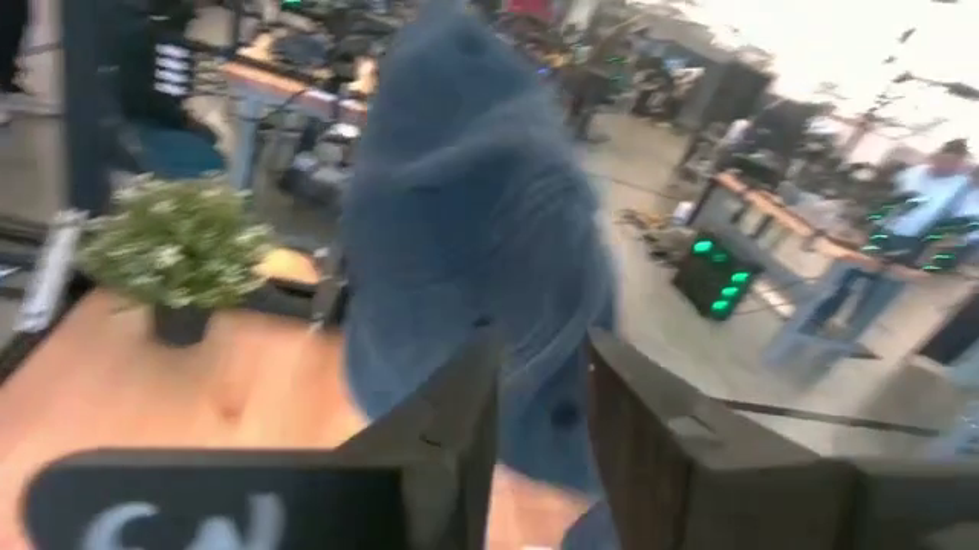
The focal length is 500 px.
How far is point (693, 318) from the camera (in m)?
3.43
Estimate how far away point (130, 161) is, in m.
0.60
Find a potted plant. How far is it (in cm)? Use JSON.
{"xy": [178, 245], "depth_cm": 53.7}
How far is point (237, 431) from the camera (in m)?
0.57
